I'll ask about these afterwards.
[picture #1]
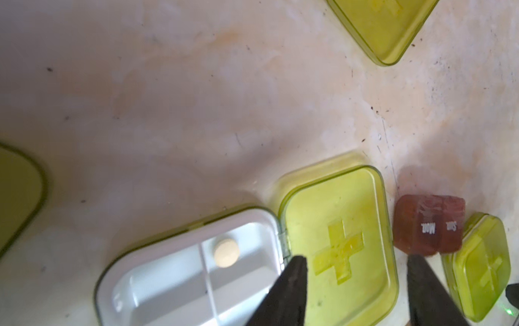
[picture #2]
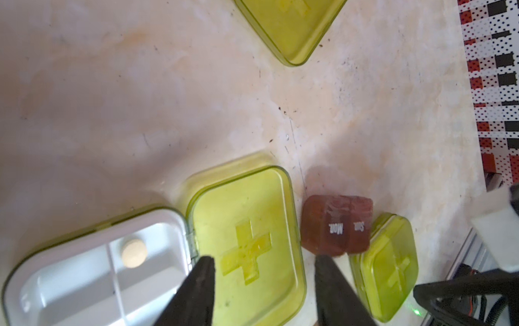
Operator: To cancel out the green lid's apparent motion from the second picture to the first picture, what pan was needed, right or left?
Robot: Right
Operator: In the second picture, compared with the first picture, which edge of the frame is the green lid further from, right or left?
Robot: Right
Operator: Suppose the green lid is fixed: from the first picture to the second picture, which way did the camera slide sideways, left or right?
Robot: Right
